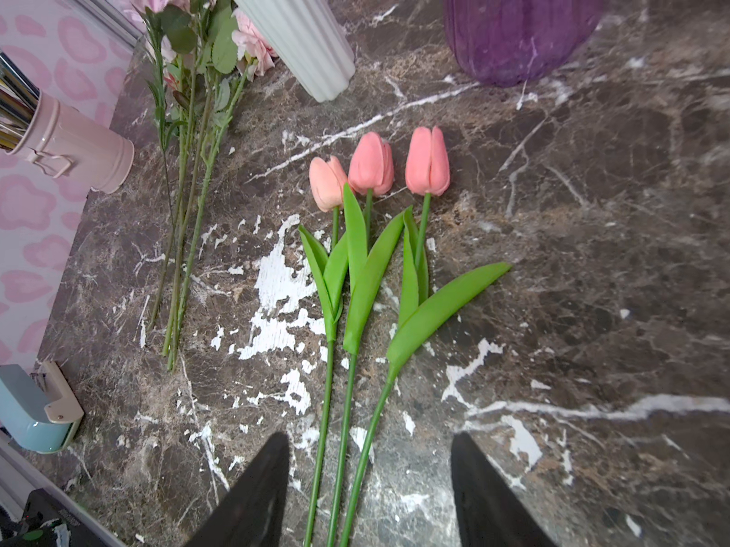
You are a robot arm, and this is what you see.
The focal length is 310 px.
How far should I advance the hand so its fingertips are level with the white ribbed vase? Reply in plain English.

252 mm or so.

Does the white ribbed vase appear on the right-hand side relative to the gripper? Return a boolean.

False

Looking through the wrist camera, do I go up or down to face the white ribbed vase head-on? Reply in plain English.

Up, as the camera sees it.

